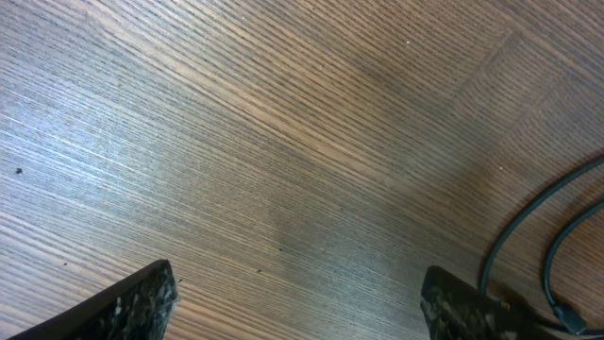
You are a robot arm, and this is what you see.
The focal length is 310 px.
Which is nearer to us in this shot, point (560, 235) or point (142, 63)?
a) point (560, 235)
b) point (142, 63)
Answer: b
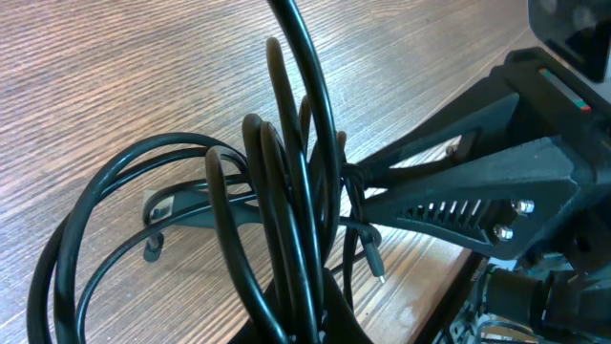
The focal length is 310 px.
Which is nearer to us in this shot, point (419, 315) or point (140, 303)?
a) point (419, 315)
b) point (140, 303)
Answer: b
